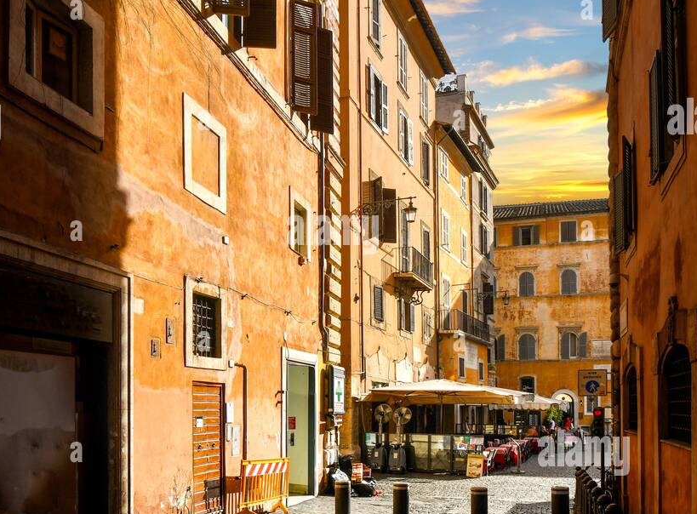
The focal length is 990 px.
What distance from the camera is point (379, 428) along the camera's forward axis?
26296 millimetres

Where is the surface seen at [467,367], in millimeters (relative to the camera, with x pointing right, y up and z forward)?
(4683, -4336, 38771)

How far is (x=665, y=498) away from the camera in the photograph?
12.2m

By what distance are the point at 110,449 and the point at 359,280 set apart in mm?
14321

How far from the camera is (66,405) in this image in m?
10.5

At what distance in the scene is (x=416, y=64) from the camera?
33861 millimetres

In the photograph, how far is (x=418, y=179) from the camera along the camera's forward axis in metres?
33.4

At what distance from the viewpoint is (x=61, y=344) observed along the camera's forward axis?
10.3 metres

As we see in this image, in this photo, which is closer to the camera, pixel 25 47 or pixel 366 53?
pixel 25 47

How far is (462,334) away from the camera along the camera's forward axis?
3763cm

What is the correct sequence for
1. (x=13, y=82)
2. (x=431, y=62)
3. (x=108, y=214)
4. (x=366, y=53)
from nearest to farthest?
(x=13, y=82) < (x=108, y=214) < (x=366, y=53) < (x=431, y=62)

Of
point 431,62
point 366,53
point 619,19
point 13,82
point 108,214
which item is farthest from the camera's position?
point 431,62

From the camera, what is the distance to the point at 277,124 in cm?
1789

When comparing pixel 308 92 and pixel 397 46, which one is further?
pixel 397 46

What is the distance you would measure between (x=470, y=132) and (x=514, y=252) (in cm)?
1835

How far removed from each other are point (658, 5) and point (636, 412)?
6.93m

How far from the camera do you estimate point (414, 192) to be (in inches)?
1285

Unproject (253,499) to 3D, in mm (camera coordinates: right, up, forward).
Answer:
(-1462, -3724, 15027)

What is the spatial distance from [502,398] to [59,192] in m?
17.8

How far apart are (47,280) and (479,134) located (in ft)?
131

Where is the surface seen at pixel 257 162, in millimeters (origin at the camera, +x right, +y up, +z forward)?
(-1534, 1596, 16581)

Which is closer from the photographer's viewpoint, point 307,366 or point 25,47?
point 25,47

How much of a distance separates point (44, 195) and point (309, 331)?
34.7 feet
